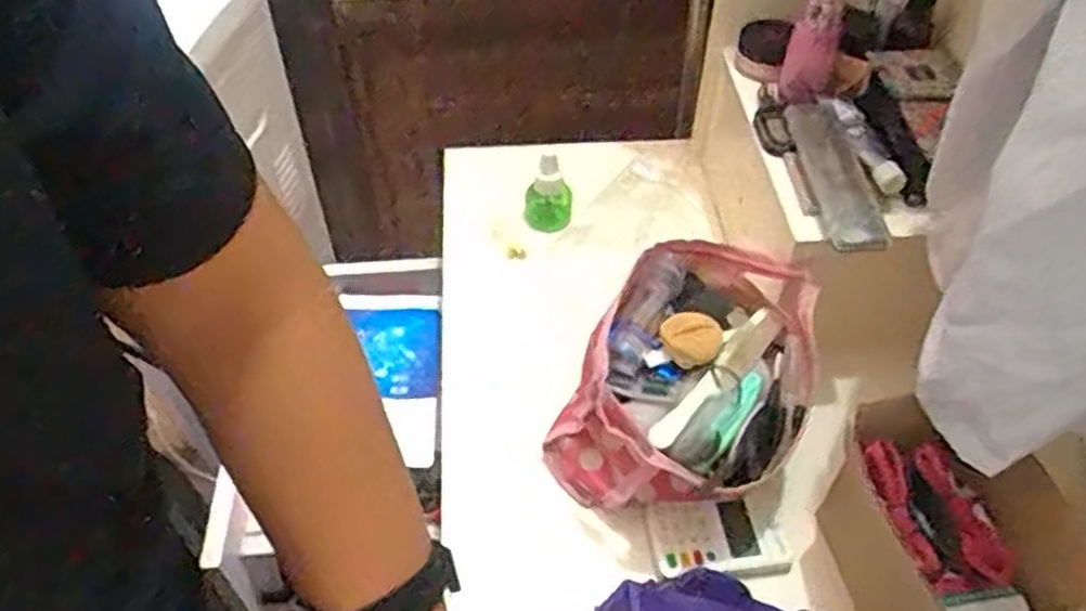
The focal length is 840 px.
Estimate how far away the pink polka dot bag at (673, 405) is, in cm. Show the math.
Edge pixels: (550, 428), (805, 428)
Real size: about 18.1 cm
Size in pixels = 805 - 550 = 255 px
Depth = focal length * real size / size in pixels = 840 * 18.1 / 255 = 59.6 cm
